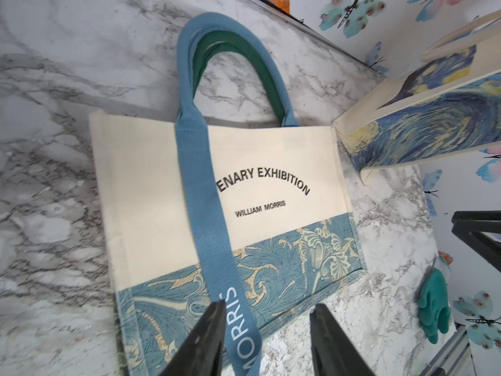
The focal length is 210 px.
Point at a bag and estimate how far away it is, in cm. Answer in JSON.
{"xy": [205, 191], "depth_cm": 23.7}
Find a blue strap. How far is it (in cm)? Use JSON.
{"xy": [205, 210], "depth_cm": 23.4}
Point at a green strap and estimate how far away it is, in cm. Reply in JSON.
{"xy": [217, 42], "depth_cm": 29.7}
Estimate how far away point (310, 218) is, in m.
0.328
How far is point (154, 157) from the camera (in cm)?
21.9
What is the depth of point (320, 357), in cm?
8.1
